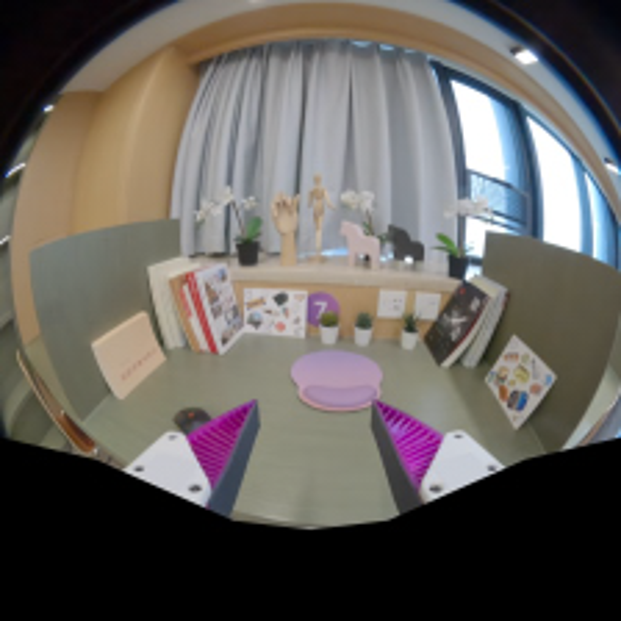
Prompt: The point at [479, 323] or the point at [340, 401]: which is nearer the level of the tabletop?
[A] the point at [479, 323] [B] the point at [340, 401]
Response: B

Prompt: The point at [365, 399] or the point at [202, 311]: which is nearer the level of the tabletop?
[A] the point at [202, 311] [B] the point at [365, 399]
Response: B

